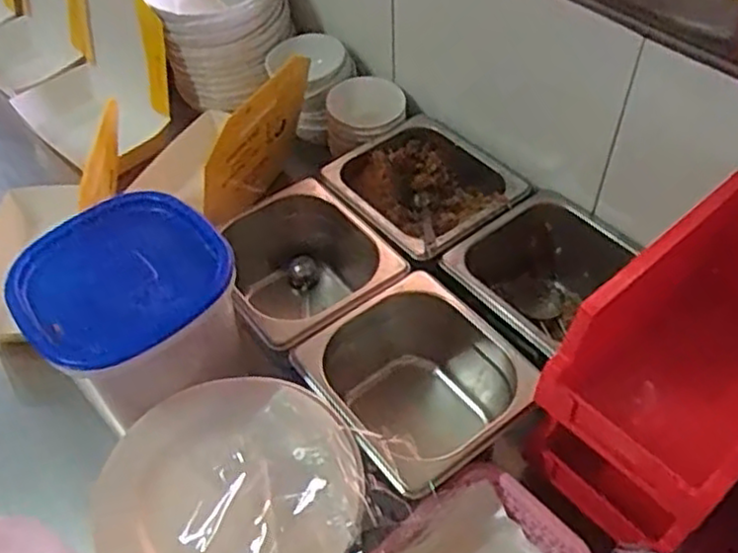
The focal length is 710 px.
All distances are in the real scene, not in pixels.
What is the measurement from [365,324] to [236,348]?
0.128 meters

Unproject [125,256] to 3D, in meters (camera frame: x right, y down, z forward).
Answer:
(-0.203, -0.017, 0.590)

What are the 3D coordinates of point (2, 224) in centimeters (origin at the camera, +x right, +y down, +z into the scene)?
(-44.0, -6.2, 84.2)

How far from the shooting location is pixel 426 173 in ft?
2.628

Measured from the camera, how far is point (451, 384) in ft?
2.324

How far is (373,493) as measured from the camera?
1.741 ft

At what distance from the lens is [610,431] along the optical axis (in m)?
0.497

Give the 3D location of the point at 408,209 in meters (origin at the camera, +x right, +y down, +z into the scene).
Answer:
(0.041, -0.069, 0.747)

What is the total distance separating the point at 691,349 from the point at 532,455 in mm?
155

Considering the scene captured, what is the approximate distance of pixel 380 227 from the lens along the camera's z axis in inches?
28.33

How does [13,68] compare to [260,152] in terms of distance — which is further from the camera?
[13,68]

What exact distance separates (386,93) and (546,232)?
272mm

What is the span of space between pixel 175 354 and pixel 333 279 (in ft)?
0.684

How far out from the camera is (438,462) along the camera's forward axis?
1.813ft

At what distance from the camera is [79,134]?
0.972 metres

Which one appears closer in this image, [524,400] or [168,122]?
[524,400]

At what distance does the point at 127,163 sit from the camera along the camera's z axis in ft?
2.881

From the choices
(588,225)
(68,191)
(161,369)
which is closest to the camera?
(161,369)

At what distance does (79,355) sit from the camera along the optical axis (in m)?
0.517

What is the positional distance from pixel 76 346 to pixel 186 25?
45.4 cm

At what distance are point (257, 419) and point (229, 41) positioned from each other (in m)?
0.489

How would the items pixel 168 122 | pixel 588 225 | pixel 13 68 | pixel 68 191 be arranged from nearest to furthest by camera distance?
pixel 588 225, pixel 68 191, pixel 168 122, pixel 13 68

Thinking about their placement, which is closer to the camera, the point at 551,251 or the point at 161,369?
the point at 161,369
